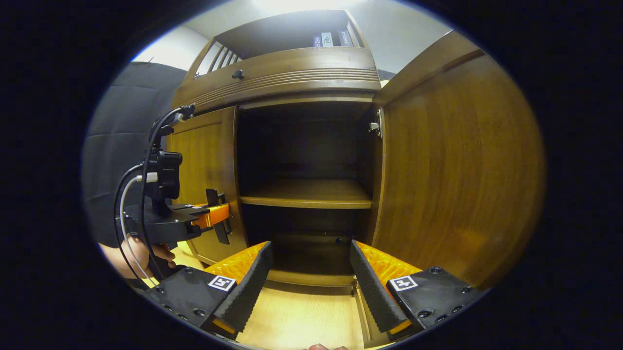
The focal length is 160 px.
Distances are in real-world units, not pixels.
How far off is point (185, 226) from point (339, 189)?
0.341 m

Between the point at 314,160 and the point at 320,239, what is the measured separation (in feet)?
1.225

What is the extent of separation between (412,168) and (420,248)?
0.101m

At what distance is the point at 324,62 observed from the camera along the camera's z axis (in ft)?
0.719

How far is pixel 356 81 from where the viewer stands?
222 mm

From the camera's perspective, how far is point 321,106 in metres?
0.297

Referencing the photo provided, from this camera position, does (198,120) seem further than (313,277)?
No

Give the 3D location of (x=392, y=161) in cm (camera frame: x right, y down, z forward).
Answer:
(11.4, -2.9, 20.1)

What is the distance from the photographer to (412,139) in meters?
0.144

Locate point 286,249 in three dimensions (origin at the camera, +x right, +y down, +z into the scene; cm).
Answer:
(-9.9, 30.4, 53.3)

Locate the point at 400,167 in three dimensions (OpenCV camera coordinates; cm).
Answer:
(11.4, -1.7, 17.8)

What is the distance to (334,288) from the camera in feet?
1.333

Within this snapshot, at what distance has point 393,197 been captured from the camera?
20.0cm

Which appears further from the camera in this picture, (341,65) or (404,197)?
(341,65)

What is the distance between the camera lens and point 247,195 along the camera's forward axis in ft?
1.070

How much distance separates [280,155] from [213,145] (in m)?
0.370

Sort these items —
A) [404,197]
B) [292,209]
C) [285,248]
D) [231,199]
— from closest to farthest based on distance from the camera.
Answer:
[404,197] < [231,199] < [285,248] < [292,209]

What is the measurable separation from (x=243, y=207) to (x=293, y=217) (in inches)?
15.19

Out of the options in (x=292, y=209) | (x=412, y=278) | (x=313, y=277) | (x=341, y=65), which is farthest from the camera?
(x=292, y=209)

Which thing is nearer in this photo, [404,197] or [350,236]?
[404,197]

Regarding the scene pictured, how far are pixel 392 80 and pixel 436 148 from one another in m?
0.125

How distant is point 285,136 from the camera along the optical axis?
61.6cm

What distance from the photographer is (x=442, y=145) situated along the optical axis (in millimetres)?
96
